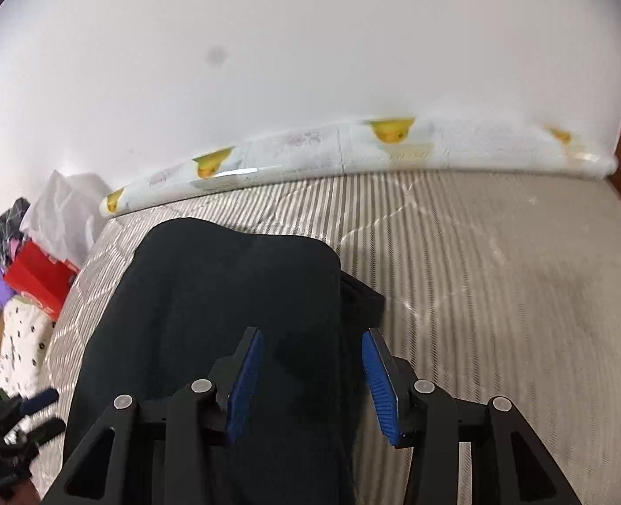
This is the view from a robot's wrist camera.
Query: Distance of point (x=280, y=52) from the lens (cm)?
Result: I'd say 25.4 cm.
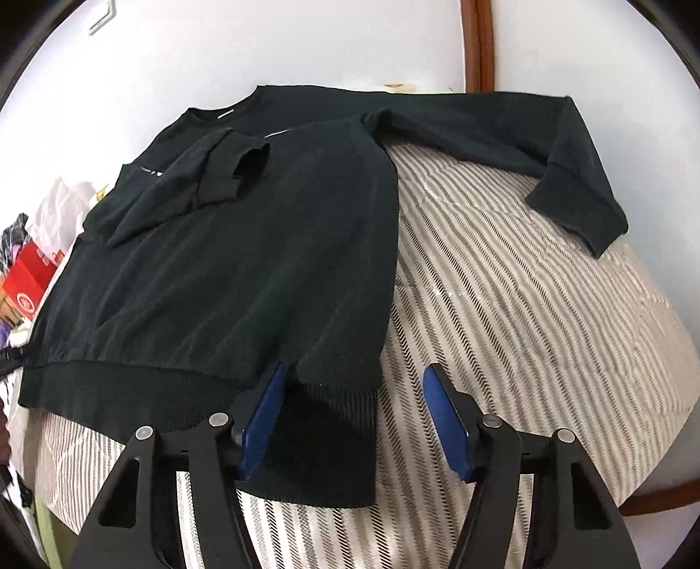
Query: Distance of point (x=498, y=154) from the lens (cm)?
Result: I'd say 23.2 cm.
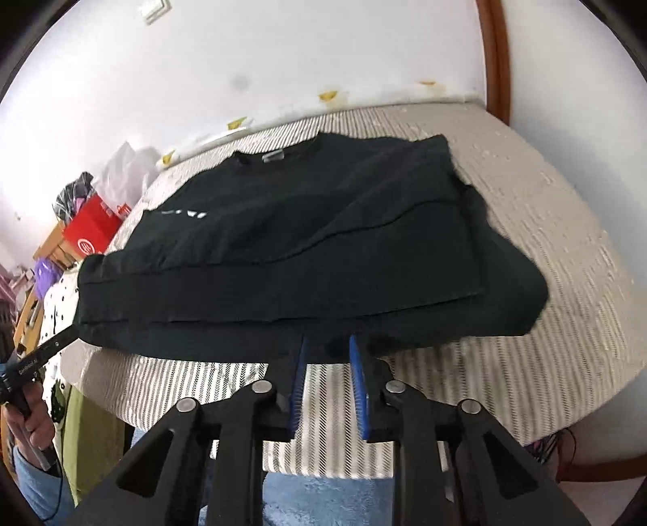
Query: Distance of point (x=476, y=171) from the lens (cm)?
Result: I'd say 26.2 cm.
